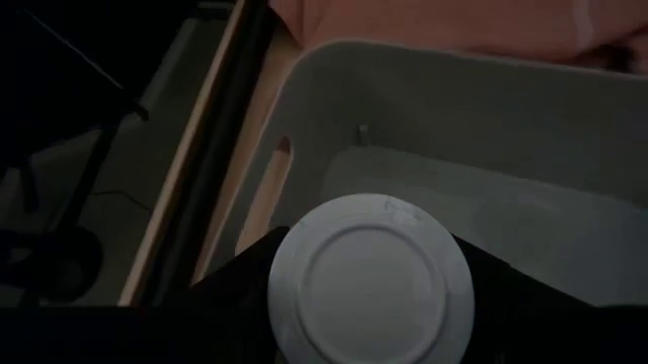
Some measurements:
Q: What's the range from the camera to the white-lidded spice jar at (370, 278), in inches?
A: 2.6
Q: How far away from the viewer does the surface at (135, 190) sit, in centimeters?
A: 118.9
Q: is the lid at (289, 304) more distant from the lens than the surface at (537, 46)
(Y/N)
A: N
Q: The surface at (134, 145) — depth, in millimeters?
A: 1254
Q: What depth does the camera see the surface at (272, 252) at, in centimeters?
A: 8.3
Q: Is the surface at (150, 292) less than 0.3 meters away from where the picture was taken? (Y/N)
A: Y
